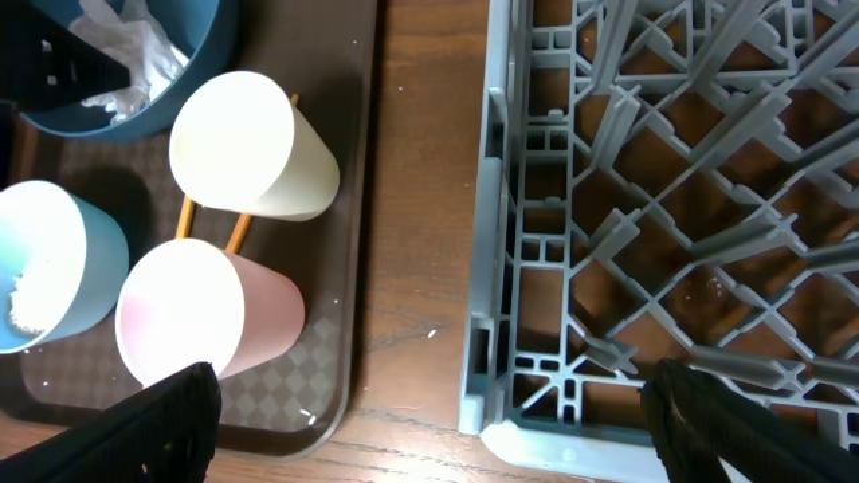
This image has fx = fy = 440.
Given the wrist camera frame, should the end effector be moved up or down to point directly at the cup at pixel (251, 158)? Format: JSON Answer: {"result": "up"}
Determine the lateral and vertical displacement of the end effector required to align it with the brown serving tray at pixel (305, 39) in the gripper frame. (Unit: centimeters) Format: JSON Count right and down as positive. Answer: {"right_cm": -9.3, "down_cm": -7.3}
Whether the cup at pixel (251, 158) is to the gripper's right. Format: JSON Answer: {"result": false}
